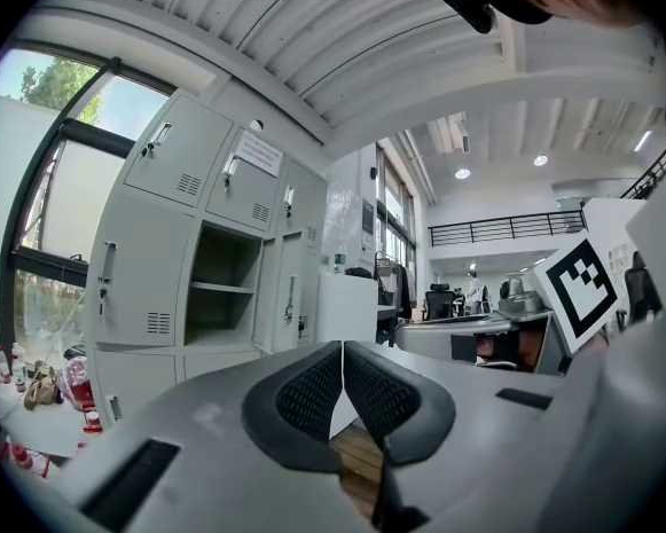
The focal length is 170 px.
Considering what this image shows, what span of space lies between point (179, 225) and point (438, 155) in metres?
6.163

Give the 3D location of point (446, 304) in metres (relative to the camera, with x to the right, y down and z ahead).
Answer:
(1.911, 0.660, 2.594)

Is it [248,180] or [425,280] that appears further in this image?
[425,280]

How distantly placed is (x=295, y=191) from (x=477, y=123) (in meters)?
5.327

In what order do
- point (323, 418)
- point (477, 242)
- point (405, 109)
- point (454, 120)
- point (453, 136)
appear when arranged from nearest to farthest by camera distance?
1. point (323, 418)
2. point (405, 109)
3. point (454, 120)
4. point (453, 136)
5. point (477, 242)

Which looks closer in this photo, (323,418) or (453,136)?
(323,418)

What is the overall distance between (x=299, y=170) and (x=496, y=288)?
6.655m

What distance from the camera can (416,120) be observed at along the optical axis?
111.0 centimetres

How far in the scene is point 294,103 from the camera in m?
1.199

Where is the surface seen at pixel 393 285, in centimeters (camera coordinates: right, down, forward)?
(84.2, 27.6, 232.6)

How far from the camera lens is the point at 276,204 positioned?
0.725m

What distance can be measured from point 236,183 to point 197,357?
0.631 m

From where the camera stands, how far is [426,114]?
101.8 centimetres

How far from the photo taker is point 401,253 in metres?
4.226

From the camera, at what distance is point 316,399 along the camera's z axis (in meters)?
0.078

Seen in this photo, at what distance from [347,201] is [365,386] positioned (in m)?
1.246

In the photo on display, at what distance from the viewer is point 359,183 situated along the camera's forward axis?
218.9 cm

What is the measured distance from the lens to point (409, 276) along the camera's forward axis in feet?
8.642

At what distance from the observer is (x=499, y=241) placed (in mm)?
4237

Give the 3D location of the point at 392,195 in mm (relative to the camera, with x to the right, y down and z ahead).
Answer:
(1576, -1879, 4225)

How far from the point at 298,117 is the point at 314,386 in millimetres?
1935

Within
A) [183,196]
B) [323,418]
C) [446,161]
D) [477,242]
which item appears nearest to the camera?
[323,418]

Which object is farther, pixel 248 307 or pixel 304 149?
pixel 304 149
